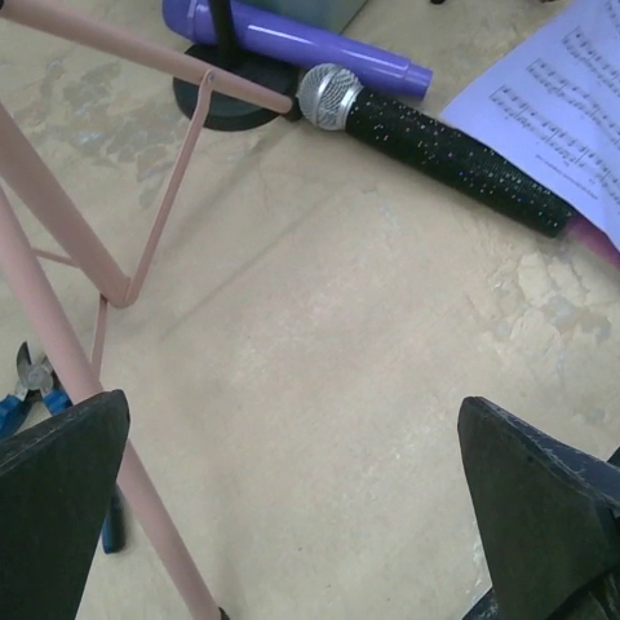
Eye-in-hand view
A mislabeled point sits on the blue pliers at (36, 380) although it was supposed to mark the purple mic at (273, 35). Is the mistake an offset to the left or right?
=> left
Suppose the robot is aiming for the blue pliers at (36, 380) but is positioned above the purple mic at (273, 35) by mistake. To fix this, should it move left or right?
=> left
